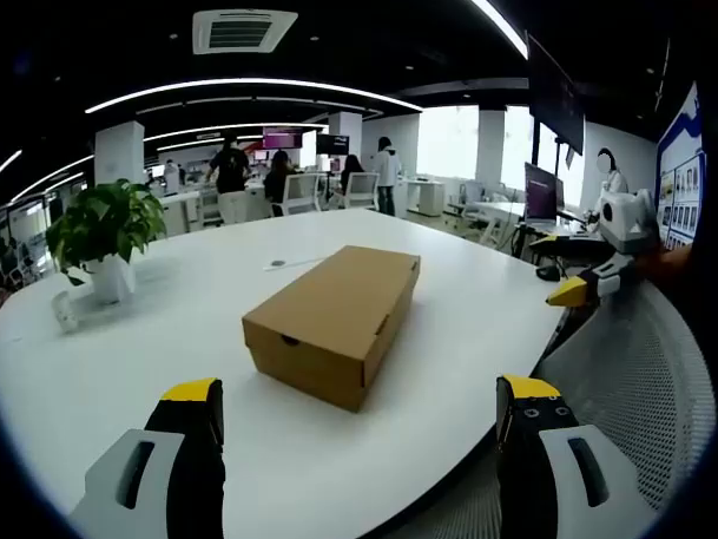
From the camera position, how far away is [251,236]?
0.87 meters

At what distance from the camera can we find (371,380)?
0.28 metres

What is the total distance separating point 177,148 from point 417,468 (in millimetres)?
7453

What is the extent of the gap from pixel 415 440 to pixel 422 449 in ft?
0.05

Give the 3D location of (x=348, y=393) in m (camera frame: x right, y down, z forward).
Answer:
(-0.011, 0.131, 0.241)

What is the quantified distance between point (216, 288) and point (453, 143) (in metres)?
5.76

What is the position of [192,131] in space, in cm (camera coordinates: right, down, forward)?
(-423.7, -351.9, 458.1)

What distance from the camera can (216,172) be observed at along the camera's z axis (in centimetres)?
243.8

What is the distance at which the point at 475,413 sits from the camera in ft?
0.80

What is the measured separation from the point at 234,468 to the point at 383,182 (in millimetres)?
3945

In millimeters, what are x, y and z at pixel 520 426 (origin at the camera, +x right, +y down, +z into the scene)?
(57, 55, 61)

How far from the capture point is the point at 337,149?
3.89 meters

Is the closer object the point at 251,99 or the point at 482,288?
the point at 482,288

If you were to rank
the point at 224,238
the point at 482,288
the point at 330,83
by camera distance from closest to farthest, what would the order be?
the point at 482,288
the point at 224,238
the point at 330,83

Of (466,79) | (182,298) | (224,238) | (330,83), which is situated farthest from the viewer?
(330,83)

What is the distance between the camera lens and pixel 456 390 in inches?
11.02

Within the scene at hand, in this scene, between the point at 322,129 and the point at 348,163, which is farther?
the point at 322,129

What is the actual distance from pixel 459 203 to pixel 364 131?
13.389ft

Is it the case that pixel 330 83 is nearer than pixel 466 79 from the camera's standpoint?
No

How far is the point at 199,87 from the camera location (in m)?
3.04

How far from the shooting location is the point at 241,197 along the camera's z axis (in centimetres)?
267.4

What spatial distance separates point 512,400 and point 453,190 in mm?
5563

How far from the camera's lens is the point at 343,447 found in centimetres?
21.2
